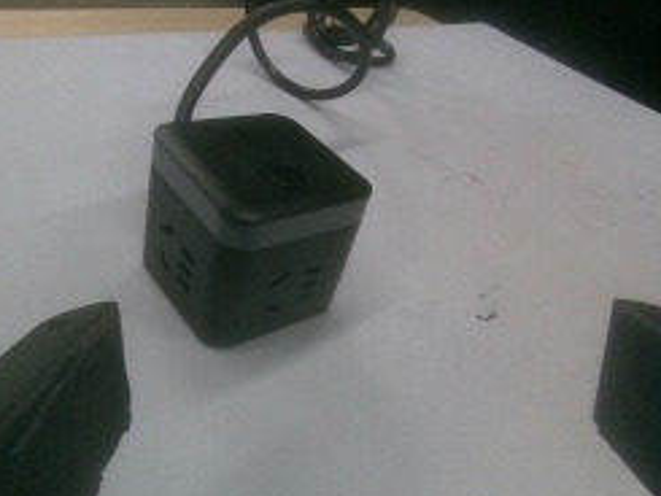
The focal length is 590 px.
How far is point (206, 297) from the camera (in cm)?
19.4
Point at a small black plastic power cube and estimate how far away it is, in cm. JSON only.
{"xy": [260, 198], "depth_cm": 17.8}
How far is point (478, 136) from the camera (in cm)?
40.9
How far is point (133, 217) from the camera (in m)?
0.249
